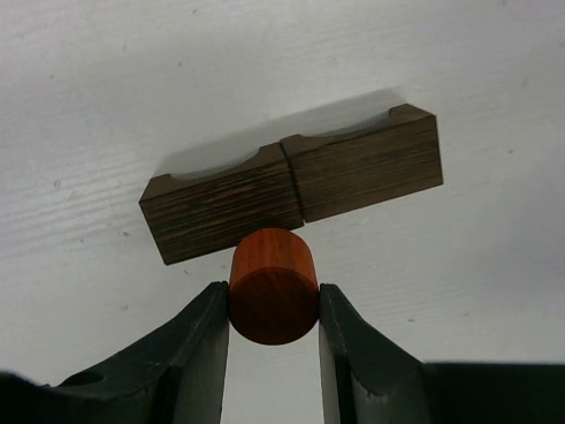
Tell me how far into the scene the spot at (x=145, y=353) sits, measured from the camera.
0.087 meters.

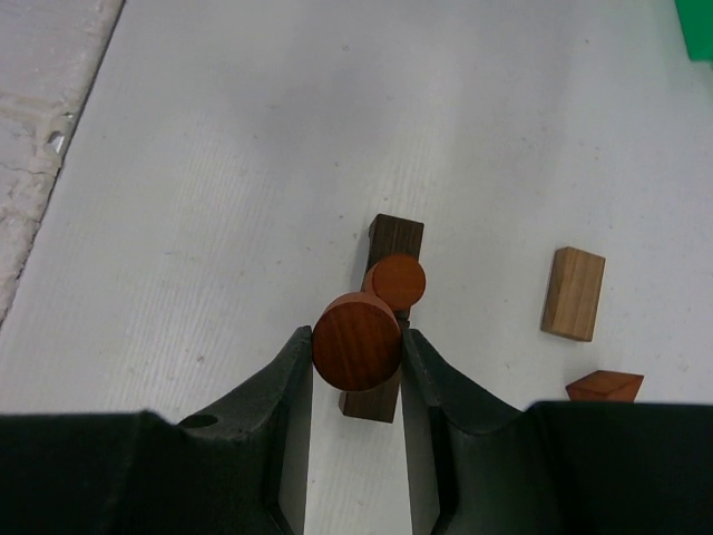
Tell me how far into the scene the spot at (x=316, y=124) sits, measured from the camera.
0.290 meters.

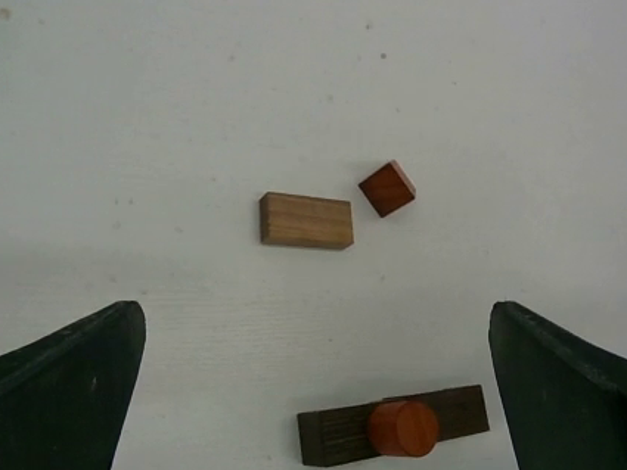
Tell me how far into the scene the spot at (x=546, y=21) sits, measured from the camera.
0.600 meters.

